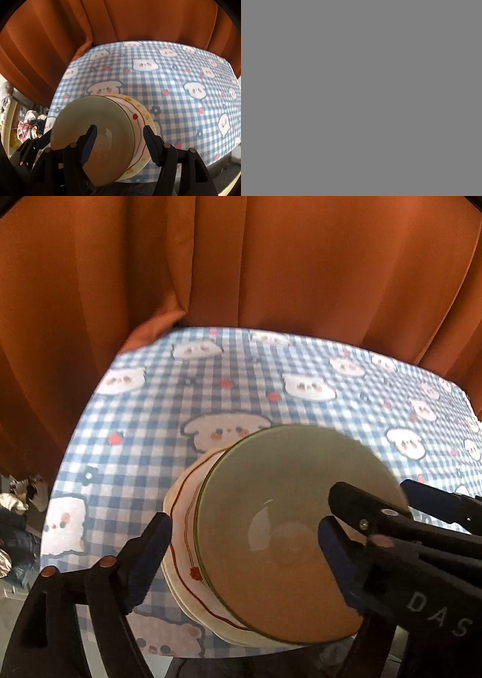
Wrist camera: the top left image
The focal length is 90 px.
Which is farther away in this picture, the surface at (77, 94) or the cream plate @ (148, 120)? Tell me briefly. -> the surface at (77, 94)
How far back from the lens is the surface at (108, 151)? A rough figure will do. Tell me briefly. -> Looks like 14cm.
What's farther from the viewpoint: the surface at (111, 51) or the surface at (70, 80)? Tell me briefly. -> That's the surface at (111, 51).
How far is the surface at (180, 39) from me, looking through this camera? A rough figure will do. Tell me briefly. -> Somewhere near 35cm.
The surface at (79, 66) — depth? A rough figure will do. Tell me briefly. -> It's about 38cm away.
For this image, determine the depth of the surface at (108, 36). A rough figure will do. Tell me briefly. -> The surface at (108, 36) sits about 39cm away.
